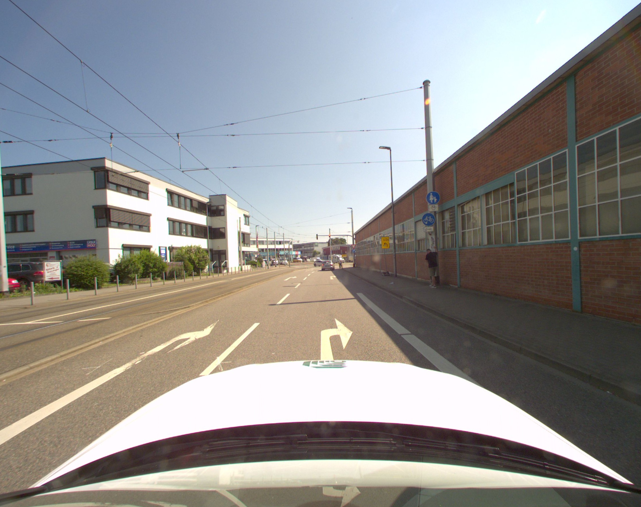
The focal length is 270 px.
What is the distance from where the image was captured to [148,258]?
24086 mm

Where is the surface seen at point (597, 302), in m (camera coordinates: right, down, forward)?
(5.54, 0.96, 5.32)

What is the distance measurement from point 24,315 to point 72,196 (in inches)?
875

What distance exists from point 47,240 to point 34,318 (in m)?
24.4

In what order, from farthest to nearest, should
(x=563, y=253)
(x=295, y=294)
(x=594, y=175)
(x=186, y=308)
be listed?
(x=295, y=294) → (x=186, y=308) → (x=563, y=253) → (x=594, y=175)

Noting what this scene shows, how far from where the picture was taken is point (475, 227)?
32.6 ft

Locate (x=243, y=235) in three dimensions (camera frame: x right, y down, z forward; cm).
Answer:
(-1463, -339, 5116)

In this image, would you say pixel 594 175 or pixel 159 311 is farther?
pixel 159 311

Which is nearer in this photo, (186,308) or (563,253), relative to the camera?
(563,253)

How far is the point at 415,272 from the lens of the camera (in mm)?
15999

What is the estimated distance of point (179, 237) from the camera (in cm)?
3400

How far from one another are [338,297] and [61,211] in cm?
2899

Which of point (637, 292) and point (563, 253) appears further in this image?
point (563, 253)

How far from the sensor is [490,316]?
5949mm

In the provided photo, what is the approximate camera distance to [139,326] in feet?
21.8

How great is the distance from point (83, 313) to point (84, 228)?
22.0 meters

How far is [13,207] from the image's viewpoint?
84.1 feet

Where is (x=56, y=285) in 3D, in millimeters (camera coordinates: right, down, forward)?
(-15333, 1844, 15567)

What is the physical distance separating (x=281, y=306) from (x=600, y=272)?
8.07 metres

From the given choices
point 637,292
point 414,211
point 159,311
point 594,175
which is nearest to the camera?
point 637,292

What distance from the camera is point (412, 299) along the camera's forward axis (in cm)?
918

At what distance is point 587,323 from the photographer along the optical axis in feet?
16.0

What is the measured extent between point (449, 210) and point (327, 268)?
27980 millimetres
